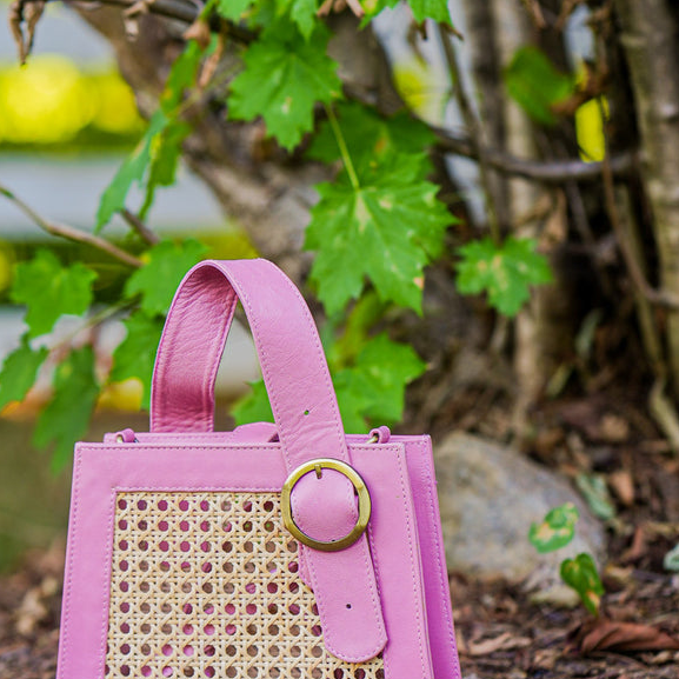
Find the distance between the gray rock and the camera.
108.7 cm
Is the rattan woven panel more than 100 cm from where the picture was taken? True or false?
false
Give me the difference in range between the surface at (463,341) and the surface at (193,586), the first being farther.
41.8 cm
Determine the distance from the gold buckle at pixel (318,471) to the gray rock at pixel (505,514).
36.8 cm
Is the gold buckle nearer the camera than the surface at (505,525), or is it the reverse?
the gold buckle
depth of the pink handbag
77.9 cm
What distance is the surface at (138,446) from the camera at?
79.3 cm
